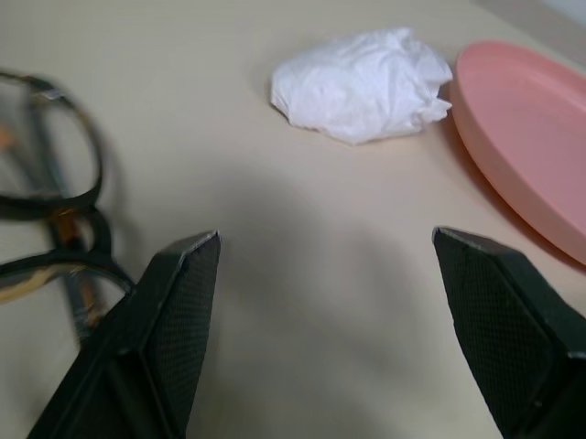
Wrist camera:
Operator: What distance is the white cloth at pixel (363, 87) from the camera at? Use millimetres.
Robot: 163 mm
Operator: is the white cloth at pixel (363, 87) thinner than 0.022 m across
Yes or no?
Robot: No
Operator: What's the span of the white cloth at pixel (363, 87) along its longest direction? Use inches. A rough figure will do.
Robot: 4 in
